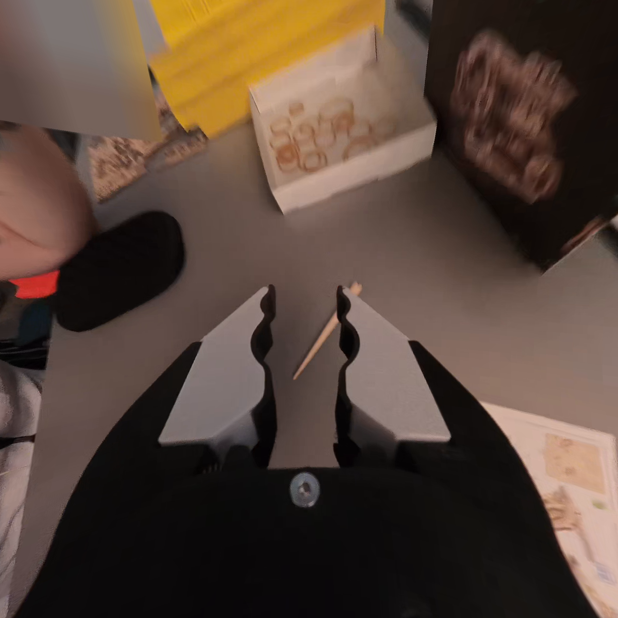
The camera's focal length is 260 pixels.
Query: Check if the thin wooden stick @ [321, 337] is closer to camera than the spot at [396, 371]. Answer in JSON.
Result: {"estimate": false}
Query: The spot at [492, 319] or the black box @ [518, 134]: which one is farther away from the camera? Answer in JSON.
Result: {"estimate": "spot at [492, 319]"}
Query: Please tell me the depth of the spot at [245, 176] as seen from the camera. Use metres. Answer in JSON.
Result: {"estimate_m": 0.336}
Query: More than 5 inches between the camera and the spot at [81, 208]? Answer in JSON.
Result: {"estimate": true}
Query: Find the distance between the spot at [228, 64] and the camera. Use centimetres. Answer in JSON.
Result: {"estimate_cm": 30.6}
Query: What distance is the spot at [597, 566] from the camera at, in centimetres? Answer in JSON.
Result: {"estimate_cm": 14.4}
